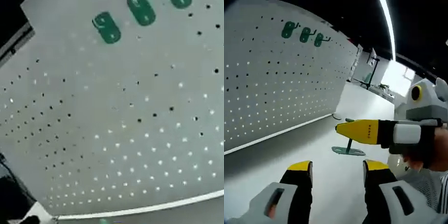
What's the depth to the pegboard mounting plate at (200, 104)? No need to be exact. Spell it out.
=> twenty-six centimetres
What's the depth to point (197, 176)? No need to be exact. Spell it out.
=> thirty centimetres
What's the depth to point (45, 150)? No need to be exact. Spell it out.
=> thirty-nine centimetres
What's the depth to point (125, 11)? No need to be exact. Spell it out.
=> twenty-five centimetres
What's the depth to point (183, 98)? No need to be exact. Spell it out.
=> twenty-seven centimetres
